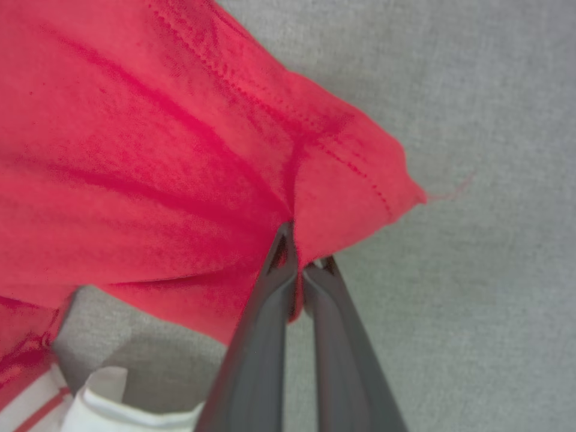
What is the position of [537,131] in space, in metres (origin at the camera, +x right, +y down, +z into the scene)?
(0.113, -0.038, 0.126)

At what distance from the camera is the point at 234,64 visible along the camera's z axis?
0.359ft

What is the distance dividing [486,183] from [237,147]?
111 mm

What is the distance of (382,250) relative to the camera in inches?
5.21

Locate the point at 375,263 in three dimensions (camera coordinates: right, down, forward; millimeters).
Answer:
(40, 21, 133)

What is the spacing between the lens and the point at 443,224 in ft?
0.432

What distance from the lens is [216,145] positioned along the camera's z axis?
0.378ft

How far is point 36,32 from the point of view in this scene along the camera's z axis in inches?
4.07

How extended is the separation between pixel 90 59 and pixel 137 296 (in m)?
0.094

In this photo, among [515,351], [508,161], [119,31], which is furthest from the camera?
[515,351]

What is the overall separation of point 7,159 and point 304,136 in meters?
0.111

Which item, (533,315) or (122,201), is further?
(533,315)

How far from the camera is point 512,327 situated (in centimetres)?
14.8

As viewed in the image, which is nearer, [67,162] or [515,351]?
[67,162]

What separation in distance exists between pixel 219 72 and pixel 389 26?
0.069 metres

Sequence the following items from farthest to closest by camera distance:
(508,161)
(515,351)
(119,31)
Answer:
(515,351) → (508,161) → (119,31)

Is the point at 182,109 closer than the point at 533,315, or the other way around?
the point at 182,109

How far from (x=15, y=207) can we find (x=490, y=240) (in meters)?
0.200

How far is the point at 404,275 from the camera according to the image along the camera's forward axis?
0.136 meters

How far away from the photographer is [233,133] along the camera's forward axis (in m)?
0.113

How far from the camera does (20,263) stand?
112 millimetres

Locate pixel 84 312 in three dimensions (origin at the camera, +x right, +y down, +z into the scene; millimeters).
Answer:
(-88, 42, 128)

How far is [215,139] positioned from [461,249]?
121 mm
